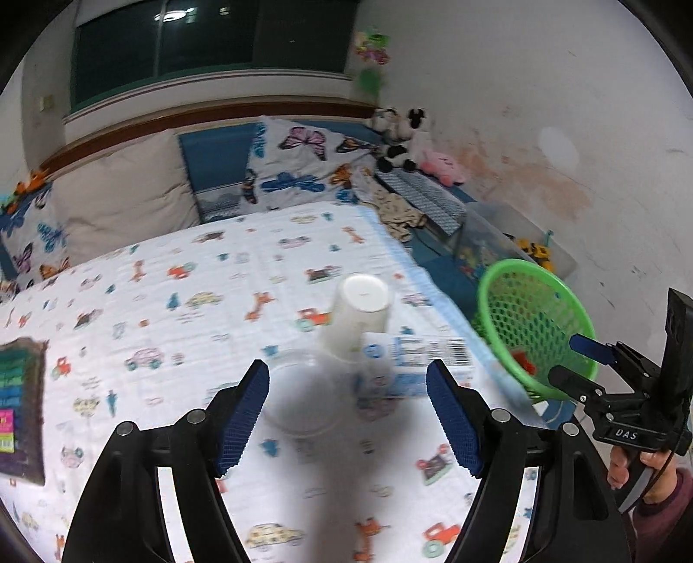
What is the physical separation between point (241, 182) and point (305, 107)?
605mm

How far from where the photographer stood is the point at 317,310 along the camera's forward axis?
1.094ft

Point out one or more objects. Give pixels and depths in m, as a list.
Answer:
- tabletop [173,303]: 0.301 m

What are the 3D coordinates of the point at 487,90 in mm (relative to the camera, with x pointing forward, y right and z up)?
(784, 618, 894)

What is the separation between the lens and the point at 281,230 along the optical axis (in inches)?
17.55

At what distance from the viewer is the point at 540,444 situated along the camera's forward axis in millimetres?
59

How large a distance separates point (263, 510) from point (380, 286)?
24.0cm

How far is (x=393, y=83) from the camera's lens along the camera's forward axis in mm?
1213

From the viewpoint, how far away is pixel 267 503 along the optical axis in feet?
0.562

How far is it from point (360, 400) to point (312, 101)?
150.4cm

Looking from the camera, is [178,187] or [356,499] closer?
[356,499]

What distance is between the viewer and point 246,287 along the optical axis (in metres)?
0.342

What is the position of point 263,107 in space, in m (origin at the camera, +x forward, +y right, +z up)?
(1.079, -0.421, 0.966)

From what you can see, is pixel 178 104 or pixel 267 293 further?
pixel 178 104

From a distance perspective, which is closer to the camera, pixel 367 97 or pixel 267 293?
pixel 267 293

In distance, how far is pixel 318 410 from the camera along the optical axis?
0.244 m

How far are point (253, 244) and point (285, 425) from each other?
11.34 inches

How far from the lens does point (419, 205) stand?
1089 mm
